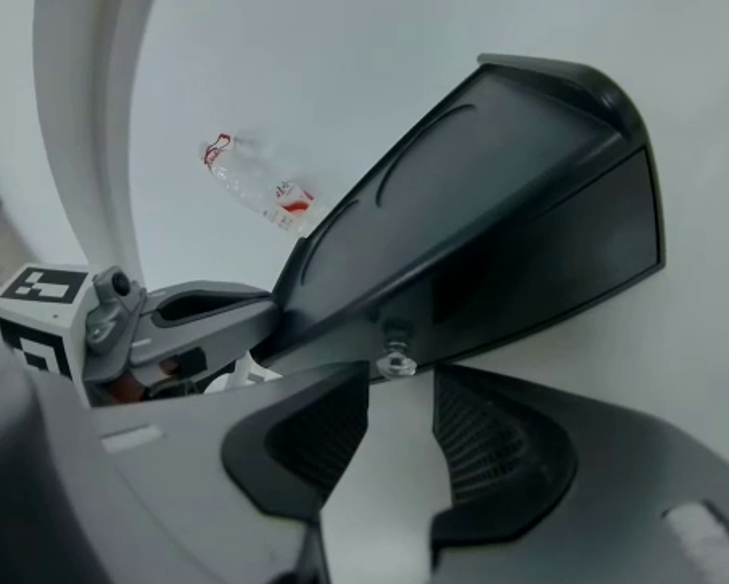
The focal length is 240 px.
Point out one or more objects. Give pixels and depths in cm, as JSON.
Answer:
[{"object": "small metal knob", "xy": [395, 359], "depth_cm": 12.1}, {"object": "drawer", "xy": [528, 264], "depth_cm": 8.5}]

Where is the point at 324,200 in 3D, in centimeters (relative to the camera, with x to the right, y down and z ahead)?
(-8.5, -18.3, 47.1)

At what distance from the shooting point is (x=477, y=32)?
18.8 cm

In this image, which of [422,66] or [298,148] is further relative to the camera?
[298,148]

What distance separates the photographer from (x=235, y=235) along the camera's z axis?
0.626m

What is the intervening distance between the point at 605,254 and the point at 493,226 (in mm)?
47

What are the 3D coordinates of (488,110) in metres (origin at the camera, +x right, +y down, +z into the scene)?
(0.064, -0.095, 0.095)

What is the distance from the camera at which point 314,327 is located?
0.471 ft

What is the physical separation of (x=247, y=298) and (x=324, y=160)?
0.334 m

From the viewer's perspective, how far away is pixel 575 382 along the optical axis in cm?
7.7

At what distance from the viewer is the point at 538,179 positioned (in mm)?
50

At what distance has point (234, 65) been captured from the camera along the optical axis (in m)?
0.273

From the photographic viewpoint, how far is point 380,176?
170 mm

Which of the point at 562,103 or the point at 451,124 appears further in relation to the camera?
the point at 451,124

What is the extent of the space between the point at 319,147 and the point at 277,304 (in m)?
0.336

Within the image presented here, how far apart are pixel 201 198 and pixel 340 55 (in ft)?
1.542

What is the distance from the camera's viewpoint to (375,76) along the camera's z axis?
271mm
